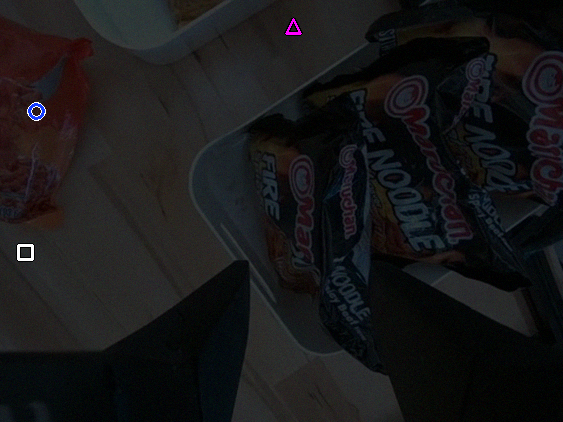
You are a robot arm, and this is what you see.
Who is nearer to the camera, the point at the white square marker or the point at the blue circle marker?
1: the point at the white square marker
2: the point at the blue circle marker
2: the point at the blue circle marker
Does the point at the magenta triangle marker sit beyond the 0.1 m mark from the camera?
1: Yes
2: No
1: Yes
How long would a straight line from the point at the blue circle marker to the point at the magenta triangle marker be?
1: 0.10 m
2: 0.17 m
2: 0.17 m
